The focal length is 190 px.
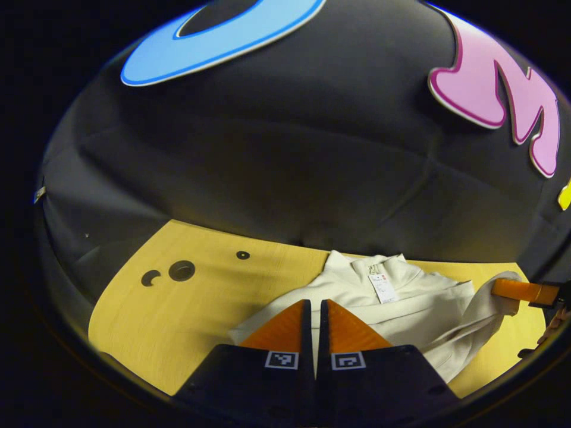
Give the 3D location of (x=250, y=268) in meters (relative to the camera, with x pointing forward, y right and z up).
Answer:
(0.326, -0.065, -0.111)

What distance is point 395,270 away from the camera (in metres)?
0.292

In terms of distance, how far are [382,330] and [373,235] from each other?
17.5cm

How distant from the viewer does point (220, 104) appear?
0.164m

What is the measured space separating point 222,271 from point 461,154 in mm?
405

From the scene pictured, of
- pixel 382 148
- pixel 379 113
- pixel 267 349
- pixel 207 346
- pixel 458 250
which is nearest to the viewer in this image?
pixel 267 349

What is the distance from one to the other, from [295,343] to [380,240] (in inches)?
10.12

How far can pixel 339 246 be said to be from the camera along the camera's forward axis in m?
0.324

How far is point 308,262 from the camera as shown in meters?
0.341

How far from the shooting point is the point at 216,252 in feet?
1.161

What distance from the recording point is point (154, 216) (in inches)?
15.42

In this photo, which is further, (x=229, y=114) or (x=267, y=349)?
(x=229, y=114)

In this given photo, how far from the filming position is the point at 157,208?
0.360 meters

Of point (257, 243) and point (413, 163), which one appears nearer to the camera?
point (413, 163)

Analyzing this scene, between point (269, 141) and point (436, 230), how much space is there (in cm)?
28.5

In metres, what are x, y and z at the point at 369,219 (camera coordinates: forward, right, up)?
(0.248, 0.117, -0.008)

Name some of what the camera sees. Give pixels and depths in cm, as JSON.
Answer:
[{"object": "cream garment", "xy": [414, 305], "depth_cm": 23.5}, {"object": "yellow table", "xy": [175, 314], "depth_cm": 22.5}]

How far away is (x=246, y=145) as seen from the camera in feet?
0.655
